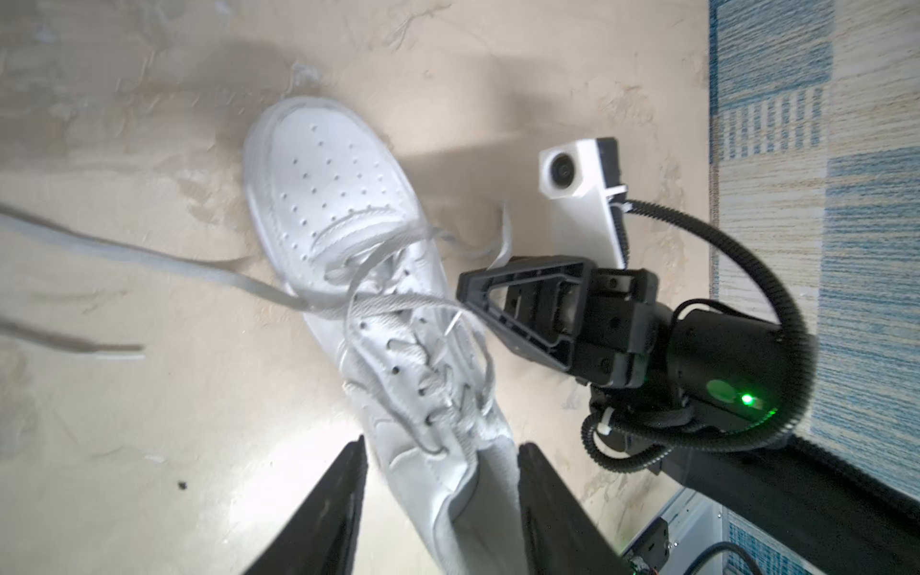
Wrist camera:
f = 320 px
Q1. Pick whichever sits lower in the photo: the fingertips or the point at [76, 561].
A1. The point at [76, 561].

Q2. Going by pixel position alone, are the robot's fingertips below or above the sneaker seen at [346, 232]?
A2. Below.

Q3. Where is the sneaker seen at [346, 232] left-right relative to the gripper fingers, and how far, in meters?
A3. Left by 0.051 meters.

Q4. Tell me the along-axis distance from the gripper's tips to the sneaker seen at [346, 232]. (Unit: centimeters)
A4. 11.1 centimeters.

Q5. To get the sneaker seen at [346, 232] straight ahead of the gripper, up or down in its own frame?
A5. Up.

